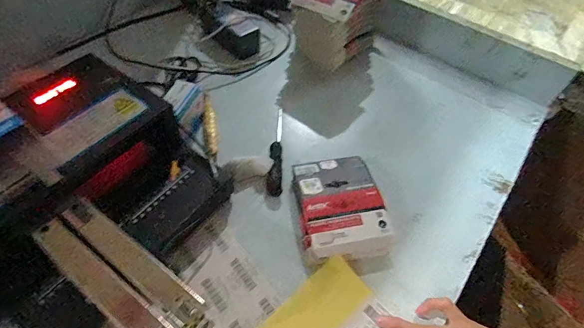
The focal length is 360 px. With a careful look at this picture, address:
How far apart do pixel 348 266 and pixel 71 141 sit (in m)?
0.342

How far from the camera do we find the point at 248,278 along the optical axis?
43.4 cm

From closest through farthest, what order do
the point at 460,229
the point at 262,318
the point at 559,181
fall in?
the point at 262,318 < the point at 460,229 < the point at 559,181

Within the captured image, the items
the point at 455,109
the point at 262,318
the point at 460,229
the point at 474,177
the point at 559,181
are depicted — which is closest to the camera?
the point at 262,318

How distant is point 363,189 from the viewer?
0.473 m

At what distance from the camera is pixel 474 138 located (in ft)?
1.938

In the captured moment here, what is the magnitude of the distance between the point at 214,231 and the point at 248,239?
0.045 meters

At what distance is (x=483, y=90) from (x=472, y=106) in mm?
57

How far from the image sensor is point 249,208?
0.488 m

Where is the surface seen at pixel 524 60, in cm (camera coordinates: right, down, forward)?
(39.7, -17.8, 61.7)

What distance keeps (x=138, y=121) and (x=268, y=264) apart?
0.762 feet

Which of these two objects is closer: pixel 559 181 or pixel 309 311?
pixel 309 311

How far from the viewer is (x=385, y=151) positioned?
0.553 meters

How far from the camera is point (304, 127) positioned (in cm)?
58.8

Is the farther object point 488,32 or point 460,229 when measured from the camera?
point 488,32

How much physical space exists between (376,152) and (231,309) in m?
0.302

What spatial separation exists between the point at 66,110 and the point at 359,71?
0.471 meters

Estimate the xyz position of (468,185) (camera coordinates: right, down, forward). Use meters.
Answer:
(0.261, 0.031, 0.533)

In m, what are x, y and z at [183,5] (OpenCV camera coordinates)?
(-0.221, -0.323, 0.735)

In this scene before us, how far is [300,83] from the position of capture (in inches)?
25.05

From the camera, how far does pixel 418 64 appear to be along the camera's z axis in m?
0.700

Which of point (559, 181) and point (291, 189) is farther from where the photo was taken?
point (559, 181)

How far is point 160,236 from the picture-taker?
0.429 meters
